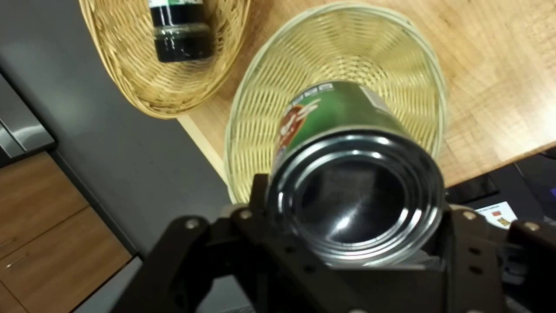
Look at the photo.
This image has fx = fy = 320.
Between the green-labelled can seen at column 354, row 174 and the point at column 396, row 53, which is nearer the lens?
green-labelled can seen at column 354, row 174
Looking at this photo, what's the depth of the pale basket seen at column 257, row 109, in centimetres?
28.3
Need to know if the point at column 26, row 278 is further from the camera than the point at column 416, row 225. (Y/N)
Y
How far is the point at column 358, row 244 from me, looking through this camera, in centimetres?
13.2
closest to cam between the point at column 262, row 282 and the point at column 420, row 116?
point at column 262, row 282
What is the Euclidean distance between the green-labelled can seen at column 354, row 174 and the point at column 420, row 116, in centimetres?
15.6
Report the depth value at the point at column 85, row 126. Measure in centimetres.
203.8
